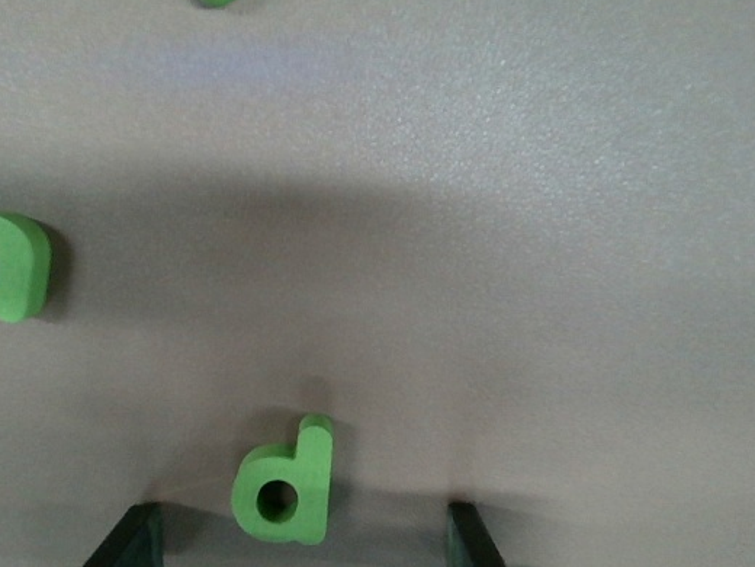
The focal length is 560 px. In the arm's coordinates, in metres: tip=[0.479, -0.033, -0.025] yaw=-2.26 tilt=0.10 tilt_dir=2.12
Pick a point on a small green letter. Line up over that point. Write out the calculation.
Small green letter: at (273, 468)
Spot straight below the gripper: (302, 519)
Error right in the image ~ -0.004 m
Error up in the image ~ 0.029 m
Image right, in the arm's axes = (cos(yaw), sin(yaw)) = (cos(-2.26), sin(-2.26)) = (-0.636, -0.772)
Image up, in the arm's axes = (-sin(yaw), cos(yaw)) = (0.772, -0.636)
Move = error right * image right + error up * image up = -0.004 * (-0.636, -0.772) + 0.029 * (0.772, -0.636) = (0.025, -0.015) m
New position = tip + move = (0.479, -0.033) + (0.025, -0.015) = (0.504, -0.048) m
Distance to move = sqrt(0.025**2 + (-0.015)**2) = 0.029 m
Lined up before the move (within 0.02 m)? 0.029 >= 0.02, so no
